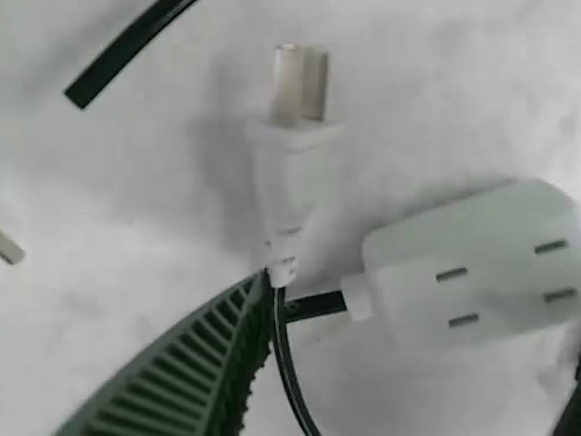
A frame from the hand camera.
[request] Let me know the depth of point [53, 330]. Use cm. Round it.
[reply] approx. 13cm
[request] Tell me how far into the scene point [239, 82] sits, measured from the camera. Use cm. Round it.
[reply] approx. 12cm
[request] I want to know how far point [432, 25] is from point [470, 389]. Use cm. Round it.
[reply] approx. 10cm
